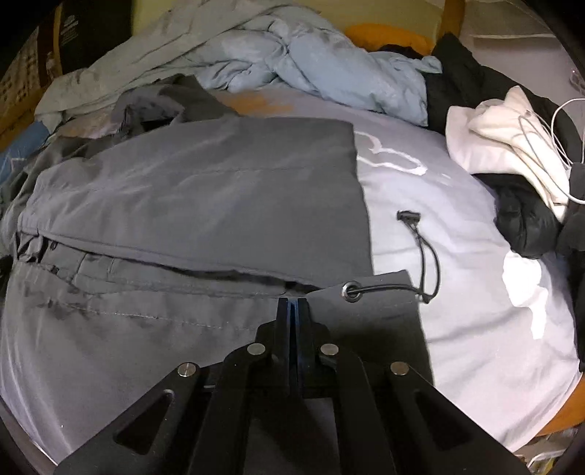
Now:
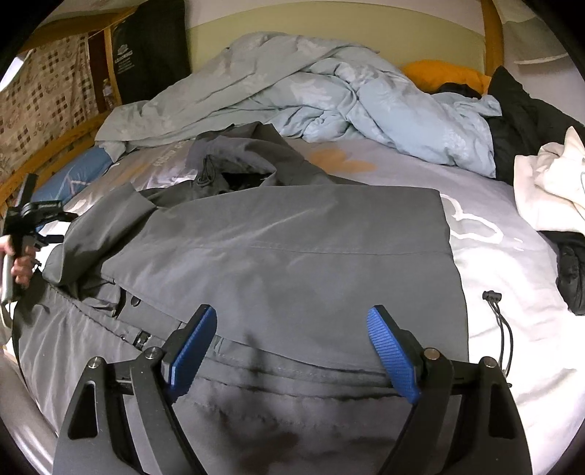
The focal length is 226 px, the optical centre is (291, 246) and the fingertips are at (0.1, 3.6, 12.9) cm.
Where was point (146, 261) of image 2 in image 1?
[62, 205]
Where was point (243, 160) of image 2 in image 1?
[157, 104]
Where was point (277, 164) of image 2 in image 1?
[188, 105]
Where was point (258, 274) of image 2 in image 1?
[147, 194]
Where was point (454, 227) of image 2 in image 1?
[368, 157]
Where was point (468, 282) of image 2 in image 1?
[377, 202]
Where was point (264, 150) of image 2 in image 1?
[178, 94]
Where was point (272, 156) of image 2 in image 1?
[184, 99]
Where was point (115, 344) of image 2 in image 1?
[33, 284]
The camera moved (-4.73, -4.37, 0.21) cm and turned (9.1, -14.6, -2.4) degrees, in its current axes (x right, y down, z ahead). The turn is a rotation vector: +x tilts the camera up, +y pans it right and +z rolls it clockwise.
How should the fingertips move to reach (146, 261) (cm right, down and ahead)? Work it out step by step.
Match in image 1: (62, 205)
Lens distortion: too large to triangulate
Depth by eye ≈ 21.3 cm
Right of the camera ≈ -16.2 cm
Down from the camera ≈ 1.6 cm
Offset = (right, down, depth) − fingertips = (-16.2, 1.6, 21.3) − (0.1, 3.6, 12.9) = (-16.3, -2.0, 8.4) cm
Is that point where the fingertips would close? no
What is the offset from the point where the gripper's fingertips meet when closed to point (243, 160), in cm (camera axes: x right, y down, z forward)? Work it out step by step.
Match in image 1: (157, 104)
Lens distortion: too large to triangulate
Depth by eye ≈ 28.8 cm
Right of the camera ≈ -6.6 cm
Down from the camera ≈ -11.9 cm
Offset = (right, down, depth) − fingertips = (-6.6, -11.9, 28.8) − (0.1, 3.6, 12.9) = (-6.7, -15.5, 15.9) cm
Is that point where the fingertips would close? no
